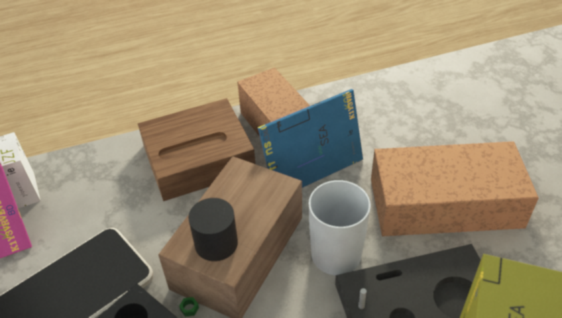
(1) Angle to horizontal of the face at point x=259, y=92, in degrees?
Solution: 0
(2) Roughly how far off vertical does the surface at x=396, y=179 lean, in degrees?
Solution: 90
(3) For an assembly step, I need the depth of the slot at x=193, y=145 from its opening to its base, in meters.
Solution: 0.004
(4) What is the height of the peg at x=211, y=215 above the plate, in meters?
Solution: 0.034
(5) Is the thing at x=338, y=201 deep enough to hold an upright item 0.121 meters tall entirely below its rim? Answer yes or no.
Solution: No.
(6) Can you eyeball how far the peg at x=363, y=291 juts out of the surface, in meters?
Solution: 0.022
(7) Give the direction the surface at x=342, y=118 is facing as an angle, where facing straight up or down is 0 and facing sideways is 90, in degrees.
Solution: 72
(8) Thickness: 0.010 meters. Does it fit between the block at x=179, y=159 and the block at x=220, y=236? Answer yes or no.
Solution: Yes.
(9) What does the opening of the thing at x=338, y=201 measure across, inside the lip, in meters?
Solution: 0.044
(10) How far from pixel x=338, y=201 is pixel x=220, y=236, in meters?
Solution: 0.111
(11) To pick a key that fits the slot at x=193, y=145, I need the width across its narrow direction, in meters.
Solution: 0.015
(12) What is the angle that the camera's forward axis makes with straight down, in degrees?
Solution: 43
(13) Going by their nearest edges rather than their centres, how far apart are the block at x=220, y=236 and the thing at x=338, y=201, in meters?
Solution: 0.019
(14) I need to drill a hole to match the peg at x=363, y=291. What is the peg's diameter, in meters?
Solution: 0.004
